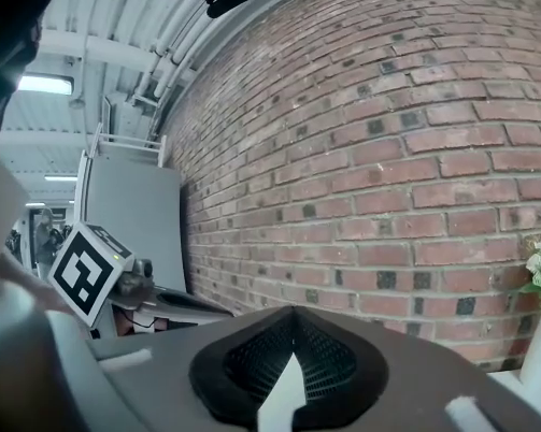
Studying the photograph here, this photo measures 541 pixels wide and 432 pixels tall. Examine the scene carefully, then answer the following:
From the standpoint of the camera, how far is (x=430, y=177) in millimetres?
225

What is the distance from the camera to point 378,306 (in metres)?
0.28

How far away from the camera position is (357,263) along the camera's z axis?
321mm

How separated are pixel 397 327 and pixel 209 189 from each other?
0.88 metres

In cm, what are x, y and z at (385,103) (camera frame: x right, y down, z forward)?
(25.3, -27.2, 28.3)

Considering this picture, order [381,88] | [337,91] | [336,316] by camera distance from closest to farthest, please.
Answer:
[336,316], [381,88], [337,91]

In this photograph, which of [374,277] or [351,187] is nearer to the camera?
[374,277]

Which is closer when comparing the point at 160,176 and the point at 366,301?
the point at 366,301

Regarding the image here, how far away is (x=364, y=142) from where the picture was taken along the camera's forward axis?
32.2 centimetres

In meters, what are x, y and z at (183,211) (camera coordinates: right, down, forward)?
(-0.574, -0.038, 1.040)

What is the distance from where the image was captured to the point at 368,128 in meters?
0.31

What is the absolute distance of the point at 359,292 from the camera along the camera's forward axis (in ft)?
1.02

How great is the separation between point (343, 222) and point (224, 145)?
62.5cm

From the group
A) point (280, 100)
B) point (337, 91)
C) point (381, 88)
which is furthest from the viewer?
point (280, 100)

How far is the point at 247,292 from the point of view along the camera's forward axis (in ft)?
1.90

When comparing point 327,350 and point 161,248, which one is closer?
point 327,350

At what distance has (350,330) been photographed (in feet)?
0.20

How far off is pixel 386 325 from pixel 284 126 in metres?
0.61

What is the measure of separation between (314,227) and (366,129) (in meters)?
0.27

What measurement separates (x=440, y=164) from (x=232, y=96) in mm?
869

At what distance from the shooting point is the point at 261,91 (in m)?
0.57

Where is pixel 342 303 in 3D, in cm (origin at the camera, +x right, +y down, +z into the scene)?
(17.2, 21.5, 33.7)

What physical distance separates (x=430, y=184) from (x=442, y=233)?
10.1cm
